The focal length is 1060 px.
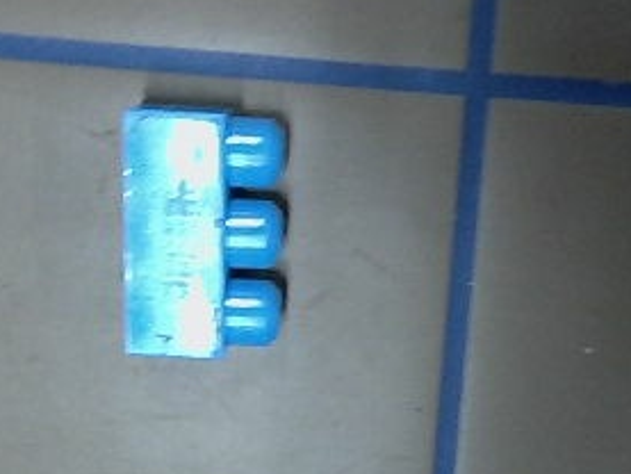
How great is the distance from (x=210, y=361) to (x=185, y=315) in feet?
0.135

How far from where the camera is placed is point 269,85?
0.418 m

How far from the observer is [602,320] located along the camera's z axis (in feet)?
1.408

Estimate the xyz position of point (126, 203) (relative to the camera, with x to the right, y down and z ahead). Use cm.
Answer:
(-7.0, -1.2, 39.7)

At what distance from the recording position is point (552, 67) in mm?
413

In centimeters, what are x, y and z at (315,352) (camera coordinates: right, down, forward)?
(0.0, 4.8, 43.7)

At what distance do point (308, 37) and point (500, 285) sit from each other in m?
0.126

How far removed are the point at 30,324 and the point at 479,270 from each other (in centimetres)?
18.6

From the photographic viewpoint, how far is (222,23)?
416 mm

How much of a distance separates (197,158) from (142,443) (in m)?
0.131

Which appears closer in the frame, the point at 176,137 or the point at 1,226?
the point at 176,137

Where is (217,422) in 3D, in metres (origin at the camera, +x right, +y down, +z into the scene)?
(-0.041, 0.078, 0.444)

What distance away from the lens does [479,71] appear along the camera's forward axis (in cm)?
41.4

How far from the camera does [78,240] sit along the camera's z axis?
1.422 ft

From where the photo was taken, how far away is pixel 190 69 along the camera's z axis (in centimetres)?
41.9

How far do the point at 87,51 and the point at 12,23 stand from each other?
0.101 feet

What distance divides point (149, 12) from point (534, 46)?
15.1 centimetres

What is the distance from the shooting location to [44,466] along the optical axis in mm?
450

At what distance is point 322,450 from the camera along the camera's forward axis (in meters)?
0.444

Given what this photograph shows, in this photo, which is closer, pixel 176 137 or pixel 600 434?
pixel 176 137
